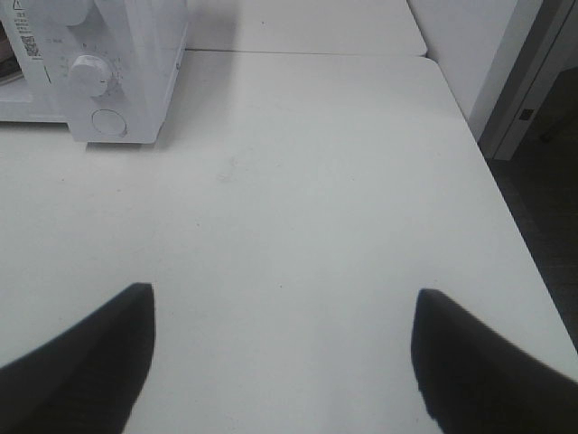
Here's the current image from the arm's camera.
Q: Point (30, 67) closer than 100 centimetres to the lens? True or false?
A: true
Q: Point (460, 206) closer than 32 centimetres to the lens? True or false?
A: false
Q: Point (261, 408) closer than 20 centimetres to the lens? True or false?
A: false
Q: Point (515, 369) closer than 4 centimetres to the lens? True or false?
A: false
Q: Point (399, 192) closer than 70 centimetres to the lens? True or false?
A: true
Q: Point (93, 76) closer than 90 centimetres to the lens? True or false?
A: true
